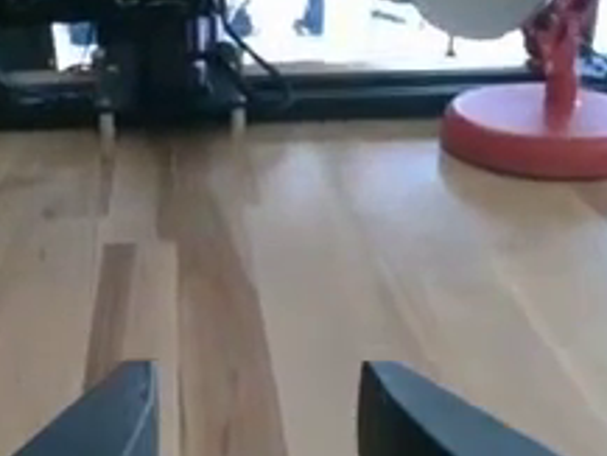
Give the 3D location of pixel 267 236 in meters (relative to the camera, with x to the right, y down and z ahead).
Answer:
(-0.024, 0.005, 0.563)

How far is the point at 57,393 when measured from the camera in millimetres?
407

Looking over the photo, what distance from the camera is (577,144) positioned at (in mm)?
653

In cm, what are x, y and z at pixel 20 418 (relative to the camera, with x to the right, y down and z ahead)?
(-12.5, 8.4, 38.8)

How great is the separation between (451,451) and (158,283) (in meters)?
0.432

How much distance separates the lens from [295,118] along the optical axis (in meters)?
0.769

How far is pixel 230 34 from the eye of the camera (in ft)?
2.509

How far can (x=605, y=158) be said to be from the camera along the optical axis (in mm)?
659

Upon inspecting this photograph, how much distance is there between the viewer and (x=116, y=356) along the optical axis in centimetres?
43.6

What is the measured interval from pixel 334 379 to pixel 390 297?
0.085 m

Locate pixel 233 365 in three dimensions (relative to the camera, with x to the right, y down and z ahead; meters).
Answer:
(-0.034, 0.065, 0.432)

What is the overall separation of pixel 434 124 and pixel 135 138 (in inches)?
9.64

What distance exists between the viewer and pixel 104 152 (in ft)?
2.265

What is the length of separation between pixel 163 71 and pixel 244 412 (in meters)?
0.405

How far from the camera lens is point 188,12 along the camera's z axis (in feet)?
2.362

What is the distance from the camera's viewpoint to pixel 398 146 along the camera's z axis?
0.714 metres
